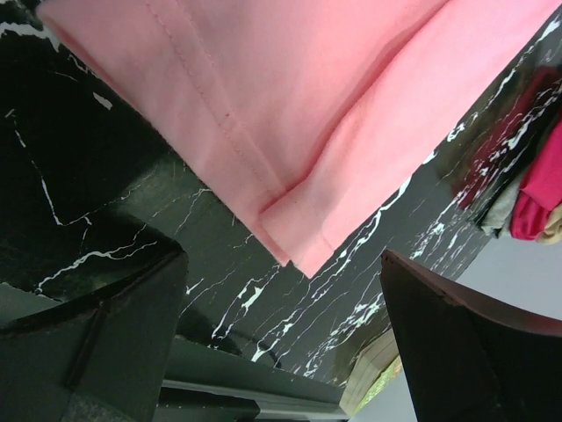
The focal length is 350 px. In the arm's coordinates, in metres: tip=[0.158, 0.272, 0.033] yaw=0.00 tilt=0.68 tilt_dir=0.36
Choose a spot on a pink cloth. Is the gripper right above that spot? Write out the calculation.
Pink cloth: pixel (303, 107)
Spot straight below the gripper: (269, 249)
Gap right in the image: about 0.025 m
Gap up in the image: about 0.056 m
Image right, in the arm's axes = (cos(yaw), sin(yaw)) = (cos(0.00), sin(0.00)) = (1.000, 0.000)
Image up, in the arm's axes = (-sin(yaw), cos(yaw)) = (0.000, 1.000)
Move = gap right * image right + gap up * image up = 0.025 * (1.000, 0.000) + 0.056 * (0.000, 1.000) = (0.025, 0.056) m
Goal = tip + move = (0.158, 0.272) + (0.025, 0.056) = (0.183, 0.328) m
Length of the move = sqrt(0.025^2 + 0.056^2) = 0.061 m
Lined up (within 0.02 m)? 0.061 >= 0.02, so no
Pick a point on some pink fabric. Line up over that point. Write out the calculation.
Pink fabric: pixel (539, 197)
Spot straight below the gripper: (269, 249)
Gap right in the image: about 0.397 m
Gap up in the image: about -0.135 m (as if seen from straight overhead; perspective puts the point's pixel above the landing spot)
Image right, in the arm's axes = (cos(yaw), sin(yaw)) = (cos(0.00), sin(0.00)) = (1.000, 0.000)
Image up, in the arm's axes = (-sin(yaw), cos(yaw)) = (0.000, 1.000)
Move = gap right * image right + gap up * image up = 0.397 * (1.000, 0.000) + (-0.135) * (0.000, 1.000) = (0.397, -0.135) m
Goal = tip + move = (0.158, 0.272) + (0.397, -0.135) = (0.555, 0.137) m
Length of the move = sqrt(0.397^2 + (-0.135)^2) = 0.419 m
Lined up to begin with (within 0.02 m)? 0.419 >= 0.02, so no
